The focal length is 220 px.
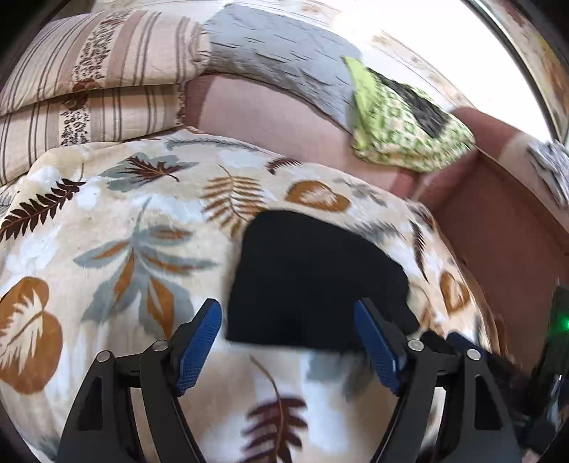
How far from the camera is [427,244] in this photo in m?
0.48

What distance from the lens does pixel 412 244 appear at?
0.44m

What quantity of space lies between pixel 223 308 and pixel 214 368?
5.9 centimetres

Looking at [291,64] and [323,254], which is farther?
[291,64]

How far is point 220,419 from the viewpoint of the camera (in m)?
0.12

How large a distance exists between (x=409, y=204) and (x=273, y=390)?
2.221ft

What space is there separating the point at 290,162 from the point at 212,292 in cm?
42.0

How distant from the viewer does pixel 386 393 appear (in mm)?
178

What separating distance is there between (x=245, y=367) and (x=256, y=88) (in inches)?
25.03

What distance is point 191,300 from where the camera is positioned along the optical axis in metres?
0.18

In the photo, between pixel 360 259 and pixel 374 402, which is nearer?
pixel 374 402

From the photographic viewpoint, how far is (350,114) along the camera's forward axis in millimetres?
528

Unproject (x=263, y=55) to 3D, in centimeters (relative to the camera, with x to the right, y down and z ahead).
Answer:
(-6.4, -50.1, 42.2)

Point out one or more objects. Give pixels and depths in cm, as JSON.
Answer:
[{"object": "grey cushion", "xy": [277, 61], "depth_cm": 43.7}, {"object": "pants", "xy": [317, 281], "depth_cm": 19.7}]

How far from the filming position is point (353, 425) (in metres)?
0.14

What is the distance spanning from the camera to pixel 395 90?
506 millimetres

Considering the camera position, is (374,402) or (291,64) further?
(291,64)

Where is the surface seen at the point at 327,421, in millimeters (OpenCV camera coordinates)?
(36, 157, 144)
